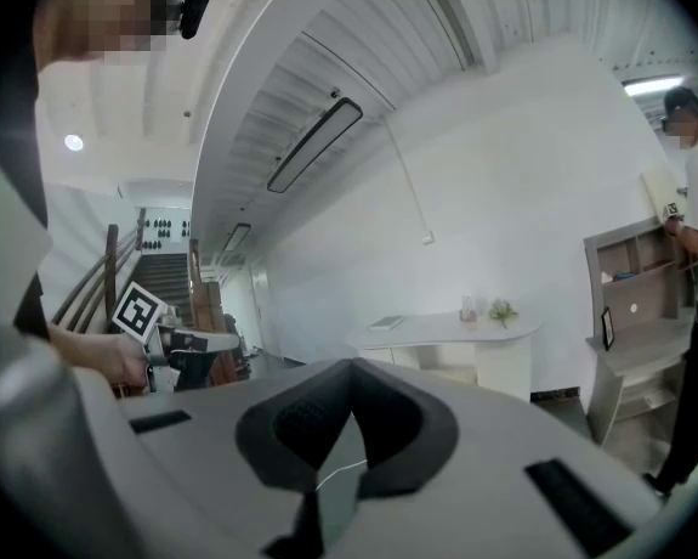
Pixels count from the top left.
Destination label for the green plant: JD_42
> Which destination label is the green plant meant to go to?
The green plant should go to JD_42.
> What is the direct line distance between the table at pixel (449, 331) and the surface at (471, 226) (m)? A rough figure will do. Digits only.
0.7
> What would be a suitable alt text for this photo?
A wide-angle view past a dark gripper shows a white room with a staircase, a white desk, a grey shelving desk and two people partly in view.
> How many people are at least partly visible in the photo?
Two people.
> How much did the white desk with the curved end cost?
Can't tell from the photo.
